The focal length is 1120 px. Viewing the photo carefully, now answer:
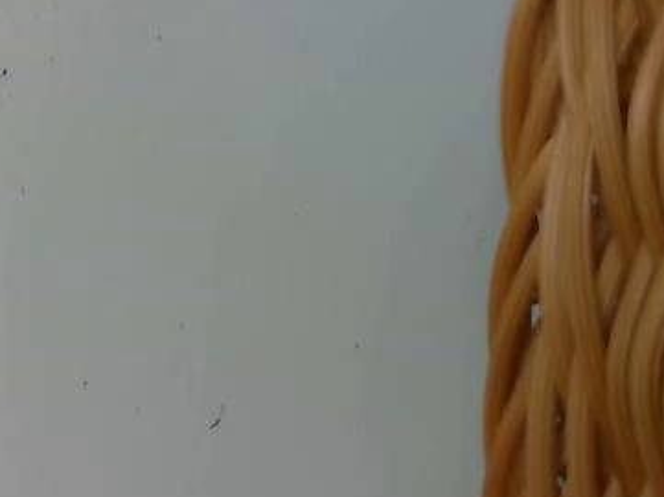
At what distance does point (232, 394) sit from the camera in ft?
0.854

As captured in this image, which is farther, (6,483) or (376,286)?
(376,286)

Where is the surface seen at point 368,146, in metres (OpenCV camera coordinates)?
(0.009, -0.025, 0.277)

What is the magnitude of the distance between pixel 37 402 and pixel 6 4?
0.082m

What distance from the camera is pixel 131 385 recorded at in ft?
0.808

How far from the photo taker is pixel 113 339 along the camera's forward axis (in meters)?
0.243

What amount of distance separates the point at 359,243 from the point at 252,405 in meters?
0.048

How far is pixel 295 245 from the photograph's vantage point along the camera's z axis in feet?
0.876

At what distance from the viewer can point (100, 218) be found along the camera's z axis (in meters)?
0.240

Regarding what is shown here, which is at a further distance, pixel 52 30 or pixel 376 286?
pixel 376 286

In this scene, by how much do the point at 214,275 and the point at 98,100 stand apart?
1.86 inches

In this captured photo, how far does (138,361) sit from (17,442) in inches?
1.25

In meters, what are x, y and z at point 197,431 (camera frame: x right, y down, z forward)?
(-0.031, 0.042, 0.256)

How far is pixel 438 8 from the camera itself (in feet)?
0.934

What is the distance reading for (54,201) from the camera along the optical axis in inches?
9.21

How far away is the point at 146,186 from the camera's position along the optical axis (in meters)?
0.245

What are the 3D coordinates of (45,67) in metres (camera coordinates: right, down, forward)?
(-0.059, -0.037, 0.231)

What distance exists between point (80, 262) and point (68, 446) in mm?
40

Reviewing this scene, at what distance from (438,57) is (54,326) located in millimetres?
117

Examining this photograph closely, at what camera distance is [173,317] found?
25.1cm
